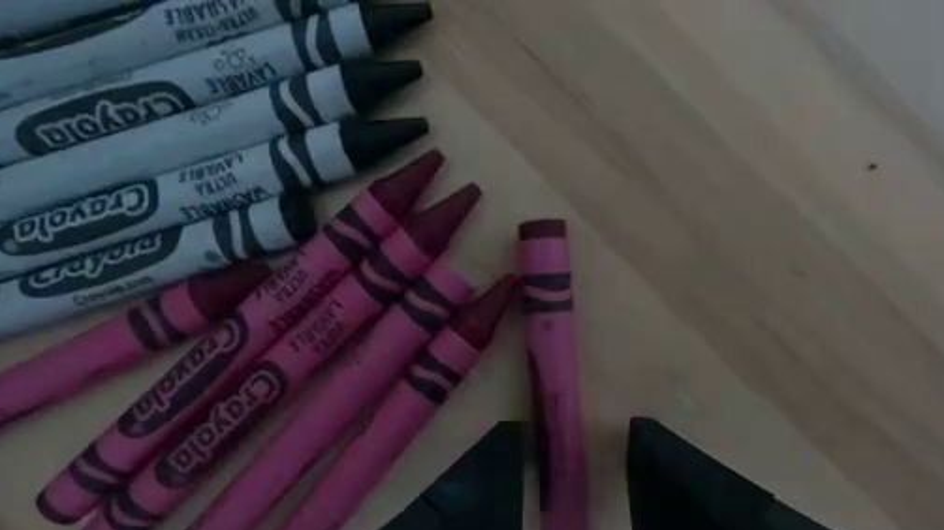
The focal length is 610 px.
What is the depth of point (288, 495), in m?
0.11
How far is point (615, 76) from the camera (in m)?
0.10
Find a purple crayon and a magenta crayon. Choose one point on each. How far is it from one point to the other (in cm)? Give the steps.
Purple crayon: pixel (361, 382), depth ≈ 10.3 cm
Magenta crayon: pixel (273, 309), depth ≈ 10.1 cm
Offset in the image plane ≈ 1.9 cm
Depth offset = 10.3 - 10.1 = 0.2 cm
Distance = √(offset in the image plane² + depth offset²) = √(1.9² + 0.2²) = 1.9 cm
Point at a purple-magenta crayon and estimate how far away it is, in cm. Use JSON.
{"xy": [140, 506], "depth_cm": 10.5}
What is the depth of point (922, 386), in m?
0.11
